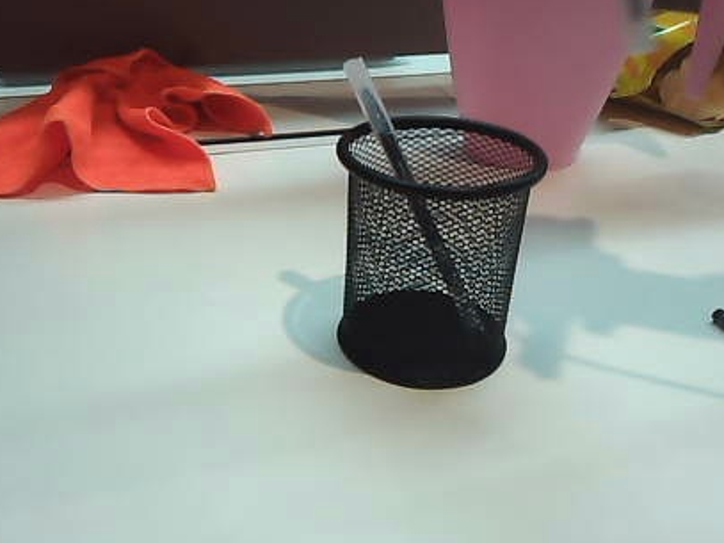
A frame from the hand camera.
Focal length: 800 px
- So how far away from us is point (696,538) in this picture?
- 288 millimetres.
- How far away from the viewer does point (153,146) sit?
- 563 millimetres.
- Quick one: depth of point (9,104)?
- 651 millimetres.
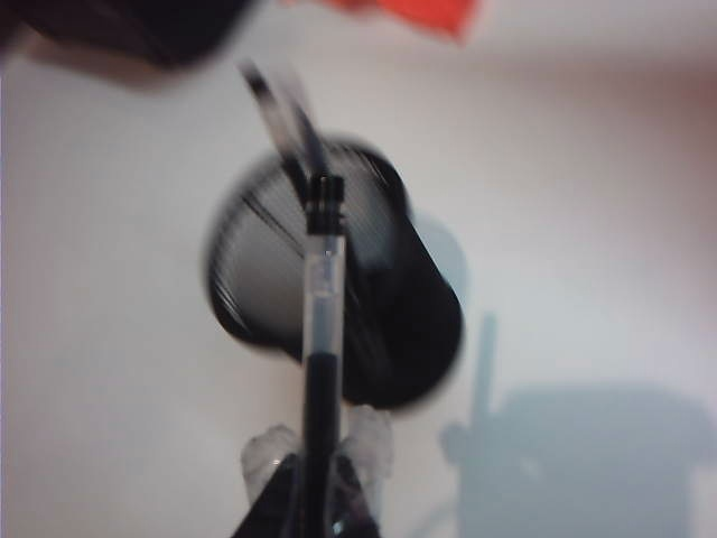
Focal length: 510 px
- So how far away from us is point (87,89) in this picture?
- 523 millimetres.
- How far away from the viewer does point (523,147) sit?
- 286 millimetres.
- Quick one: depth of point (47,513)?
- 310 millimetres.
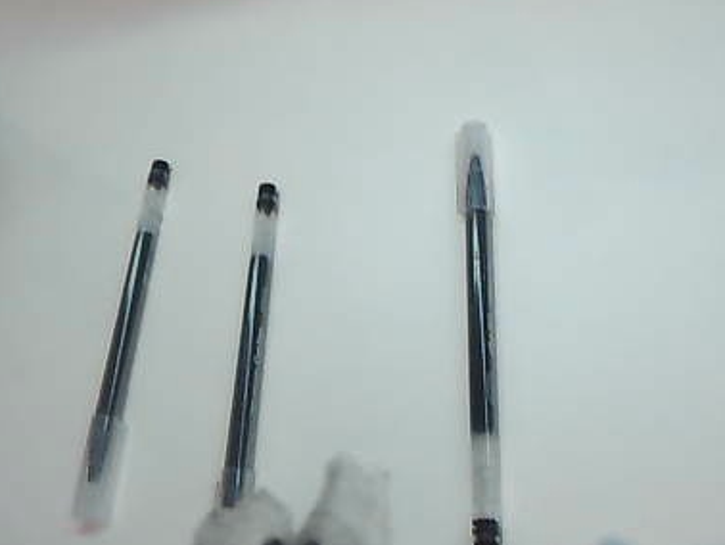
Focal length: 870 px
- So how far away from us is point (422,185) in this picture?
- 319 millimetres.
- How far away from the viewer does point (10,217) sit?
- 405 millimetres.
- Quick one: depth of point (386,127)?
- 338 millimetres.
